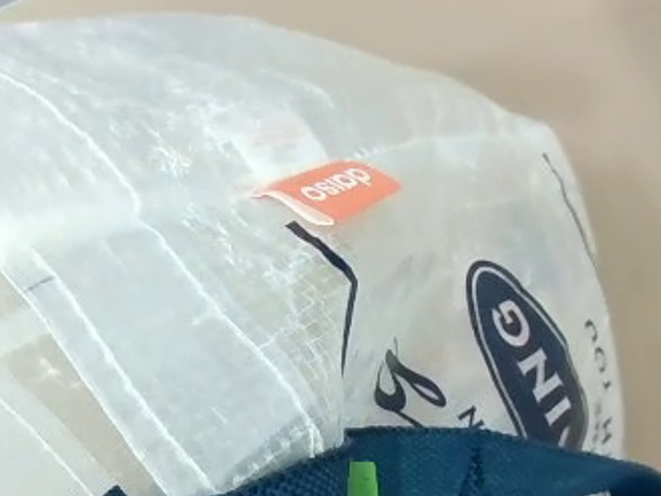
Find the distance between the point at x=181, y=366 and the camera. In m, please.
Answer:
~0.097 meters
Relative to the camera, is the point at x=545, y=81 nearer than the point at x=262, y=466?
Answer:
no
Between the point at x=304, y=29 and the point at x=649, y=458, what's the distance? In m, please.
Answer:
~0.289 meters
